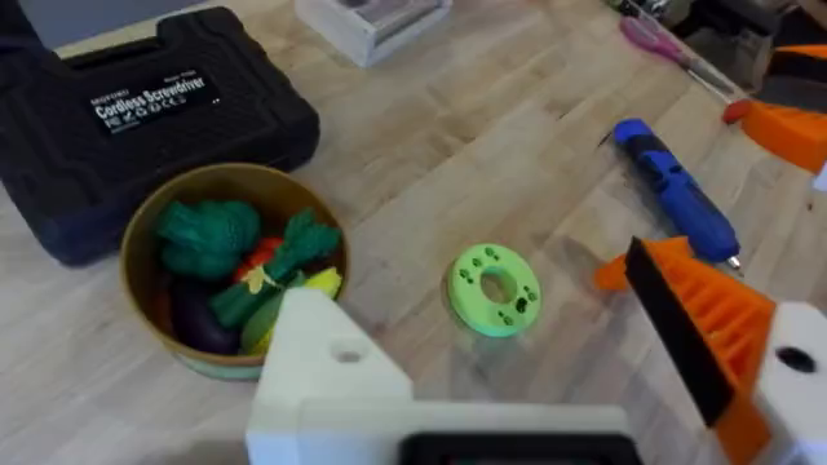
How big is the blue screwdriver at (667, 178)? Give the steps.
True size ≈ 22.1 cm
Edges: (624, 122), (736, 269)
Apparent size = √((736 - 624)² + (269 - 122)²) = 185 px
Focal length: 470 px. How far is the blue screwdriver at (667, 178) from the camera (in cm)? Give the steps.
Depth = focal length × true size / apparent size = 470 × 22.1 / 185 = 56.1 cm
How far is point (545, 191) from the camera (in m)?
0.54
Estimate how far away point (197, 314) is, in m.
0.32
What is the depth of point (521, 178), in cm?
53.7
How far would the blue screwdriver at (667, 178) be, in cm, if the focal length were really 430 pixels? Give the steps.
Depth = focal length × true size / apparent size = 430 × 22.1 / 185 = 51.4 cm
